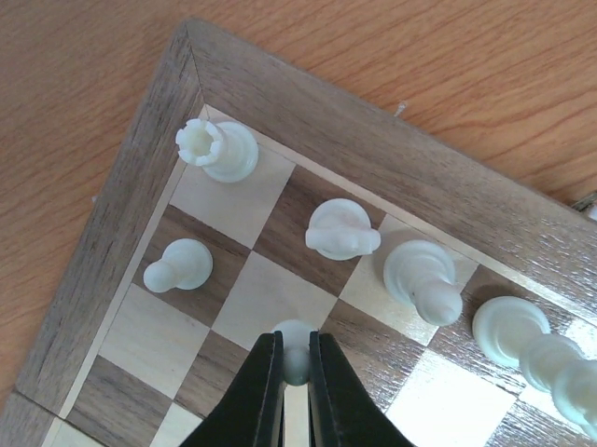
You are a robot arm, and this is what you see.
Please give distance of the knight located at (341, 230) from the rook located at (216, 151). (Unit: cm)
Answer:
3.4 centimetres.
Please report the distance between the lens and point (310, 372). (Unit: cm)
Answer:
8.5 centimetres.
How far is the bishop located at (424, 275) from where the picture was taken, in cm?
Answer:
8.7 centimetres.
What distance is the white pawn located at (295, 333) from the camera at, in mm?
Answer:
98 millimetres.
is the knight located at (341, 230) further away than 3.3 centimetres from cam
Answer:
Yes.
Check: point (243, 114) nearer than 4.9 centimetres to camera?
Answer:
No.
